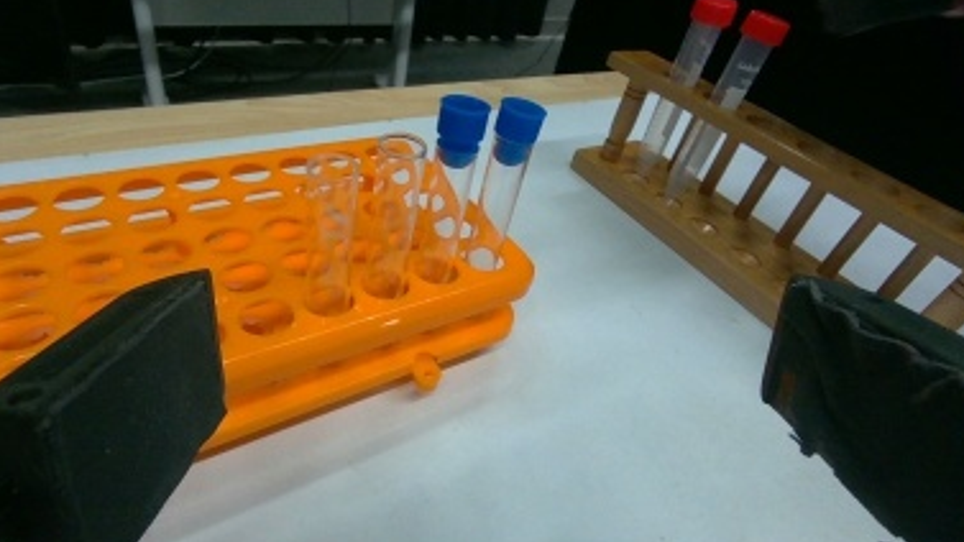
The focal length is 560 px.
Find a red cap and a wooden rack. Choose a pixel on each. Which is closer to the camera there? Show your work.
Red cap: pixel (717, 6), depth ~ 29.3 cm
Wooden rack: pixel (750, 254), depth ~ 33.0 cm
Comparison: 29.3 < 33.0
Answer: red cap
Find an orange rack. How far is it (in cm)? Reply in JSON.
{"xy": [24, 251], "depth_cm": 19.3}
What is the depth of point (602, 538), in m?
0.196
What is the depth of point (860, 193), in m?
0.254
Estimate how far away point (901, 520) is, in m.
0.064
